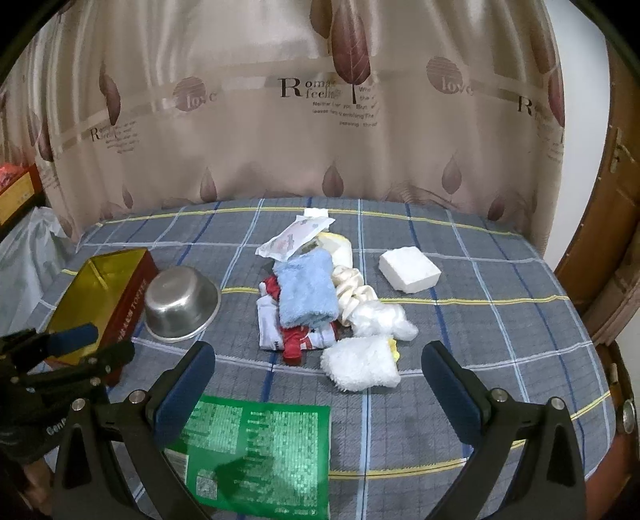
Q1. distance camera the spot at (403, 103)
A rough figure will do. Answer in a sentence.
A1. From the viewpoint of this photo, the spot at (403, 103) is 0.37 m away.

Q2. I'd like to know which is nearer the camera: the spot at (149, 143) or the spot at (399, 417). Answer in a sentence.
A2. Between the spot at (399, 417) and the spot at (149, 143), the nearer to the camera turns out to be the spot at (399, 417).

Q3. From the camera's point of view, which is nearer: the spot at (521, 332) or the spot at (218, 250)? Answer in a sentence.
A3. Of the two, the spot at (521, 332) and the spot at (218, 250), the one nearest the camera is the spot at (521, 332).

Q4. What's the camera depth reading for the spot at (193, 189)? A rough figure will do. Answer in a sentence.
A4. The distance between the lens and the spot at (193, 189) is 0.51 m.

